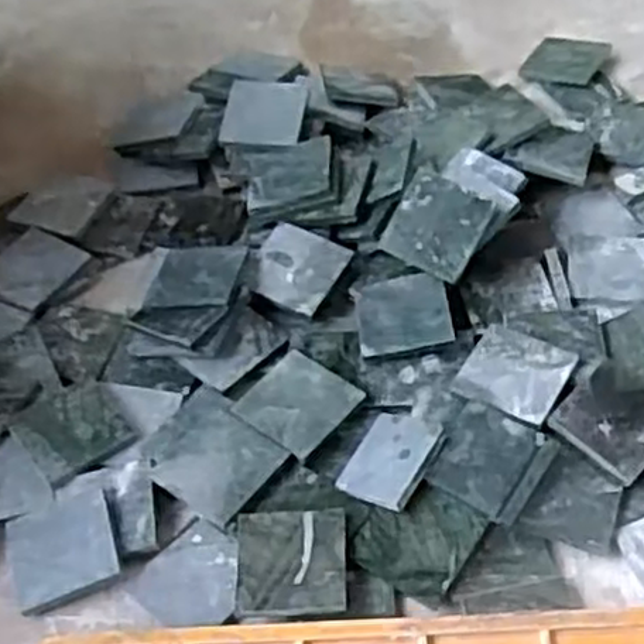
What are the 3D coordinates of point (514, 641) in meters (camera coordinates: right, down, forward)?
(0.081, 0.134, 0.395)

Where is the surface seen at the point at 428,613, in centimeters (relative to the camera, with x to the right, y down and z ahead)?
(4.7, 12.8, 41.7)

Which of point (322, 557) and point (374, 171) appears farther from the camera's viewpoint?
point (374, 171)

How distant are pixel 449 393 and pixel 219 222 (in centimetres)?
18.4

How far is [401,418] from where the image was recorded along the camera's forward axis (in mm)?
464

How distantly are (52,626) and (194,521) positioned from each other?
0.077m

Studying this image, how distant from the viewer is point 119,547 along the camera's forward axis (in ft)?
1.457

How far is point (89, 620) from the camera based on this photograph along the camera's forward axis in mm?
435

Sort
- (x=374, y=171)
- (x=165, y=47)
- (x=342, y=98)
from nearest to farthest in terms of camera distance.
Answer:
1. (x=374, y=171)
2. (x=342, y=98)
3. (x=165, y=47)

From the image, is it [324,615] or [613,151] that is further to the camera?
[613,151]

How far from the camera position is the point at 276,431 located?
46.7 centimetres

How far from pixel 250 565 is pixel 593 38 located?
1.383ft

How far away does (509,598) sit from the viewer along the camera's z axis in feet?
1.362

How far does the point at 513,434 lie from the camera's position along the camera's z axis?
0.445m

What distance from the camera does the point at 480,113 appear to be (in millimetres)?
578

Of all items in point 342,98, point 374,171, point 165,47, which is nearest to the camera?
point 374,171

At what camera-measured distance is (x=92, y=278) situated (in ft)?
1.833

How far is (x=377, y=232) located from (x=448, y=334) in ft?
0.246

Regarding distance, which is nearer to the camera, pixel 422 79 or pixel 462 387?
pixel 462 387

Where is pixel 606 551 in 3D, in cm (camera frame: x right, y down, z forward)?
(12.8, 10.3, 42.4)

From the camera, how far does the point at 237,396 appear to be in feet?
1.605

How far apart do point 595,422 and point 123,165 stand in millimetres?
328

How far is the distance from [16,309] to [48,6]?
0.941 feet
